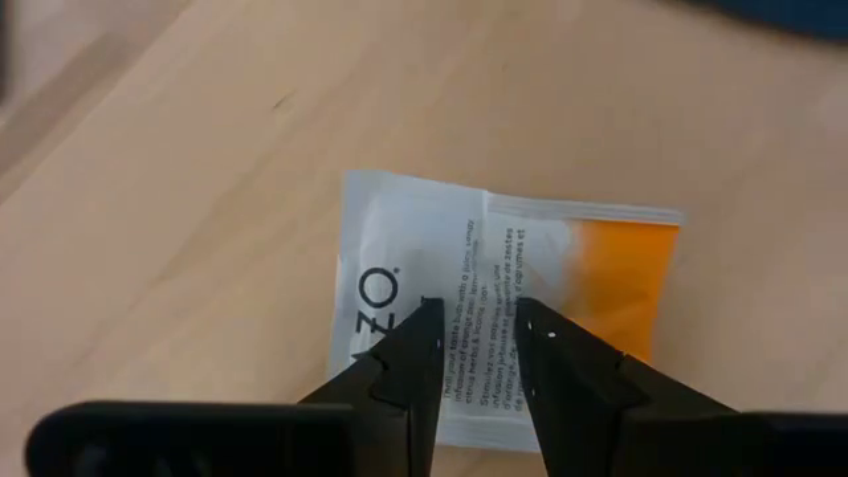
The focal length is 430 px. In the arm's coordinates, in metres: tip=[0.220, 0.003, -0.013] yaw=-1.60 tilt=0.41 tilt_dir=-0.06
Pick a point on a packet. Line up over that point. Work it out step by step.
Packet: pixel (396, 252)
Spot straight below the gripper: (467, 317)
Offset right in the picture: about -0.018 m
Offset up in the picture: about 0.016 m
Picture right, in the arm's axes = (cos(yaw), sin(yaw)) = (cos(-1.60), sin(-1.60)) = (-0.029, -1.000)
Picture up, in the arm's axes = (-sin(yaw), cos(yaw)) = (1.000, -0.029)
Move = offset right * picture right + offset up * picture up = -0.018 * (-0.029, -1.000) + 0.016 * (1.000, -0.029) = (0.017, 0.018) m
Target = tip + move = (0.220, 0.003) + (0.017, 0.018) = (0.237, 0.021) m
Length of the move = sqrt(0.017^2 + 0.018^2) = 0.025 m
Already lined up (within 0.02 m)? 0.025 >= 0.02, so no
